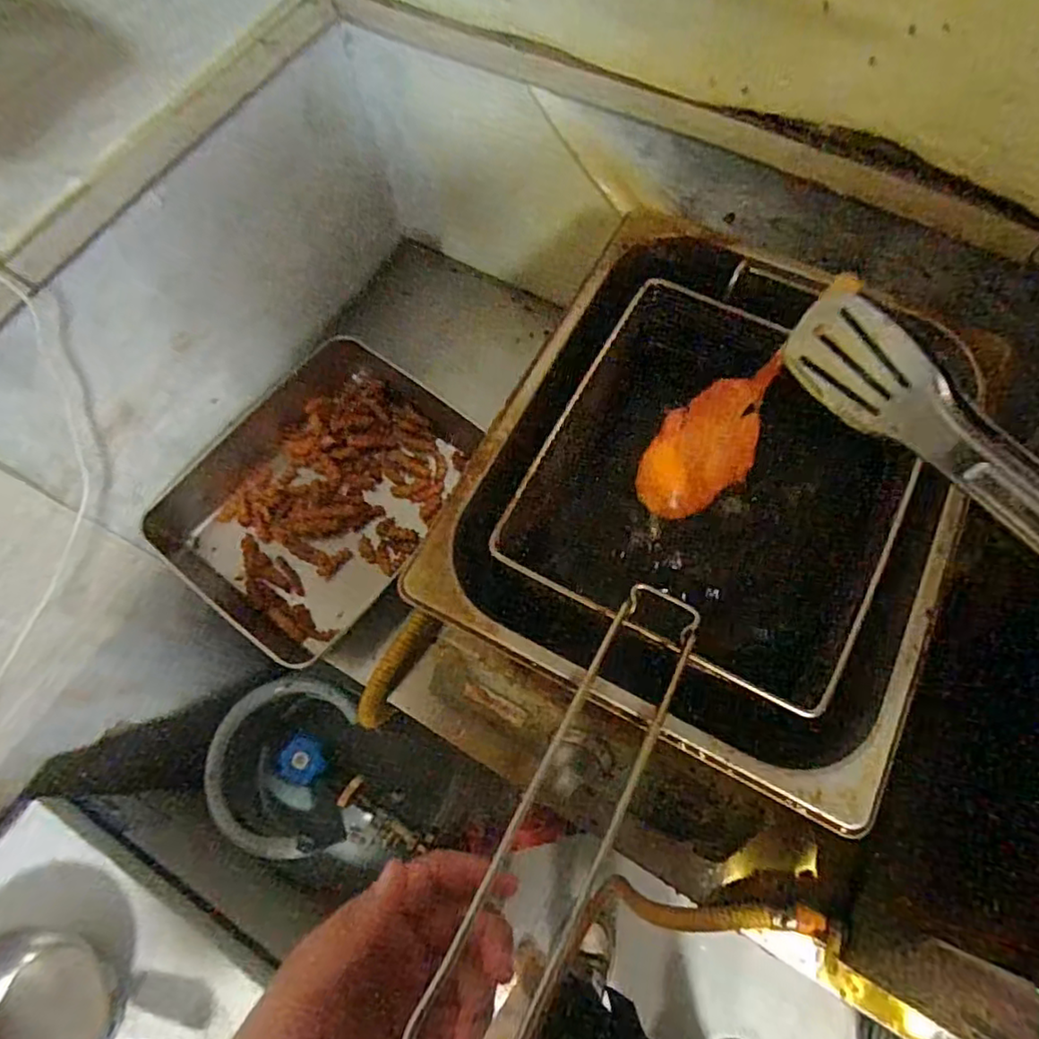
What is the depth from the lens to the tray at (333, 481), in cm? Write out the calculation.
Edges: (212, 607), (428, 390)
Real size across the line of sight ~ 33.4 cm
Size in the image = sqrt((428 - 212)**2 + (607 - 390)**2) = 306 px
Focal length ~ 630 px
Depth = focal length * real size / size in the image = 630 * 33.4 / 306 = 68.8 cm
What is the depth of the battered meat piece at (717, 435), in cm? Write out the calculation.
Edges: (636, 473), (781, 370)
Real size across the line of sight ~ 9.5 cm
Size in the image = sqrt((781 - 636)**2 + (473 - 370)**2) = 178 px
Depth = focal length * real size / size in the image = 630 * 9.5 / 178 = 33.6 cm
